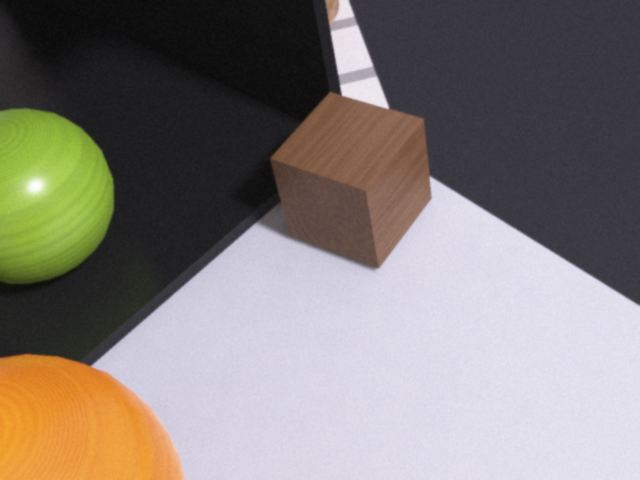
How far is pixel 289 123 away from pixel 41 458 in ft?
0.669

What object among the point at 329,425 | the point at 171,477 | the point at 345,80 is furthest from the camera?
the point at 345,80

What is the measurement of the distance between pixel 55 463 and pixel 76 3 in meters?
0.299

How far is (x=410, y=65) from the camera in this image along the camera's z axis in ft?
4.919

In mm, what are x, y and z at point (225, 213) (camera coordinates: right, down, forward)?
(-35, -10, 375)

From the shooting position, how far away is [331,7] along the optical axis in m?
0.451

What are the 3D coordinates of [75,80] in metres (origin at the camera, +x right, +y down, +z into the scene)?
(-0.107, -0.070, 0.448)

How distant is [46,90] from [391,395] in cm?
22.2

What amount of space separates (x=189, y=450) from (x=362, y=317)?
2.84 inches

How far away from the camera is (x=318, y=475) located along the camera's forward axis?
30.3cm

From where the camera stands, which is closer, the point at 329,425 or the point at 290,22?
the point at 329,425

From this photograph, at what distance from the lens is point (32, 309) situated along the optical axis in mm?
357

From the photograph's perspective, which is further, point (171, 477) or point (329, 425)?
point (329, 425)

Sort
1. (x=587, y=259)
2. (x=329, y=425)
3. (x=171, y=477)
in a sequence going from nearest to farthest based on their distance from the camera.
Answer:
(x=171, y=477)
(x=329, y=425)
(x=587, y=259)

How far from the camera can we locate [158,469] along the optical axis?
0.822 feet

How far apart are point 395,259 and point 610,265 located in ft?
2.897

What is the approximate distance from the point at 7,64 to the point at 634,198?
37.26 inches

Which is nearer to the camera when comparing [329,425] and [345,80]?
[329,425]

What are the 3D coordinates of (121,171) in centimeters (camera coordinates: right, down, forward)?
(-7.8, -2.7, 40.1)

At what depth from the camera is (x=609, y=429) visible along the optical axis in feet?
0.979

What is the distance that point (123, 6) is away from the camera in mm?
447

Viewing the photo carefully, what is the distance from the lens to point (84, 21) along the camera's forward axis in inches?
18.89

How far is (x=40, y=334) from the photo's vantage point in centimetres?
34.8
